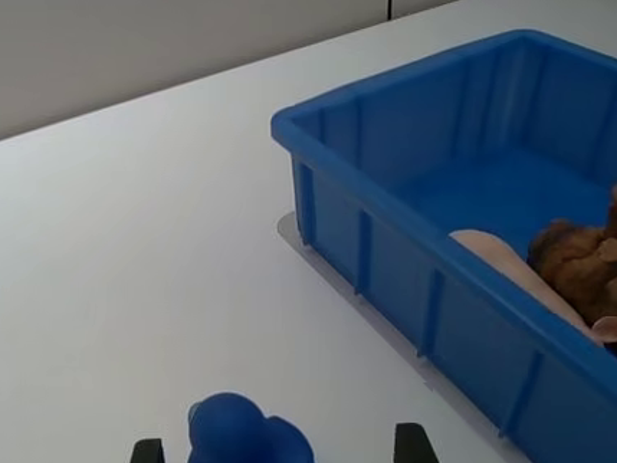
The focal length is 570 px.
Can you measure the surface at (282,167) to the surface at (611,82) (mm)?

185 millimetres.

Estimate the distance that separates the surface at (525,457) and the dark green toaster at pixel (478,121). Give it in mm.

Not in frame.

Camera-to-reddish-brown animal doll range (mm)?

218 millimetres.

